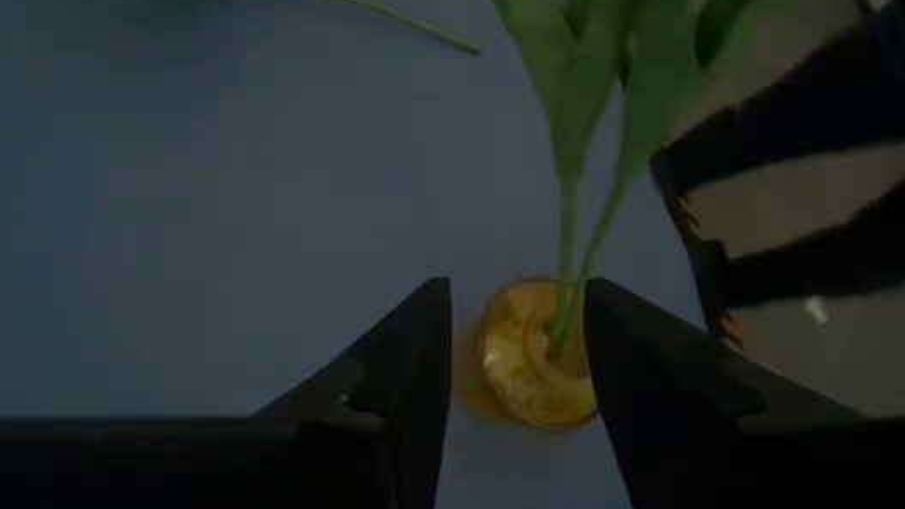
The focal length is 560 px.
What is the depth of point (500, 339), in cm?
26.5
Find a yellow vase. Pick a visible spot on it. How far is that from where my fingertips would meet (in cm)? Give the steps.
Where the fingertips would meet: pixel (522, 306), depth ≈ 11.0 cm
Yellow vase: pixel (531, 359), depth ≈ 25.5 cm
Forward = object depth - fingertip depth = 25.5 - 11.0 = 14.5 cm
Right of the fingertips ≈ 1.8 cm
Down from the fingertips ≈ 5.0 cm
Straight-line distance = √(forward² + right² + down²) = √(14.5² + 1.8² + 5.0²) = 15.4 cm
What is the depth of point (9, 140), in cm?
30.4
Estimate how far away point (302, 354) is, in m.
0.31
